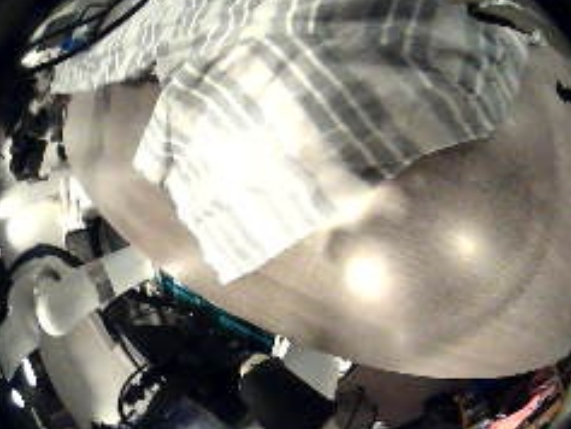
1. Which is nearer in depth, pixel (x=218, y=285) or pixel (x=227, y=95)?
pixel (x=227, y=95)
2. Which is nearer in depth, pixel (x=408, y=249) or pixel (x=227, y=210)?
pixel (x=408, y=249)
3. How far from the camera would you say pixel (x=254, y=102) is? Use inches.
4.3 inches
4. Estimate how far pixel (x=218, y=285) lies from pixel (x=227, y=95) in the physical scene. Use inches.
6.9 inches
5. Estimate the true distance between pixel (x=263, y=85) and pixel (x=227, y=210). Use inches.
3.6 inches
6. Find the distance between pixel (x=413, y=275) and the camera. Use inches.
4.1 inches
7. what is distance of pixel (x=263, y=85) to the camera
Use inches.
4.1 inches
